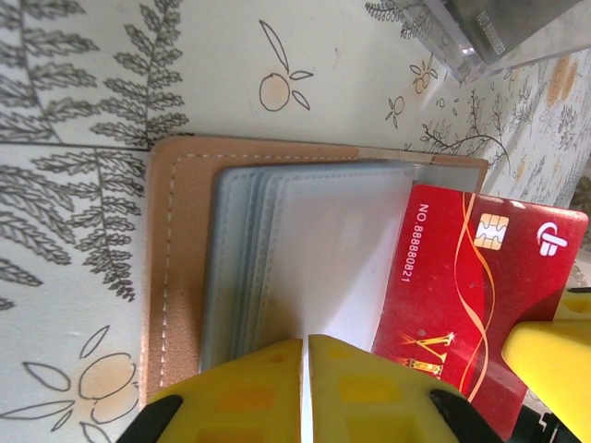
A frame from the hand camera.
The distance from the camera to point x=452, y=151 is 15.5cm.
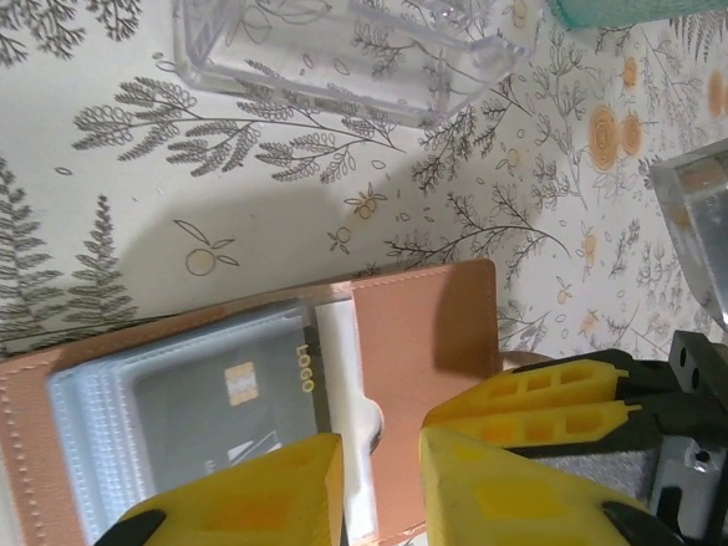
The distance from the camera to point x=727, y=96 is 43.9cm.
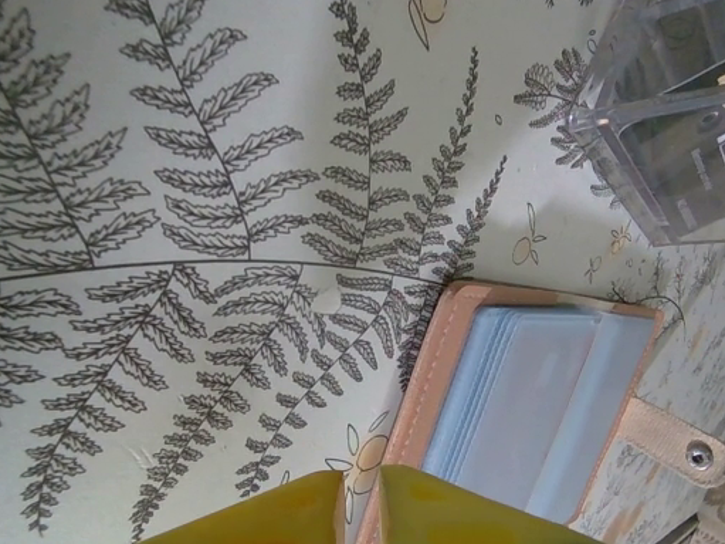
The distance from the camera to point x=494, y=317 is 13.4cm.
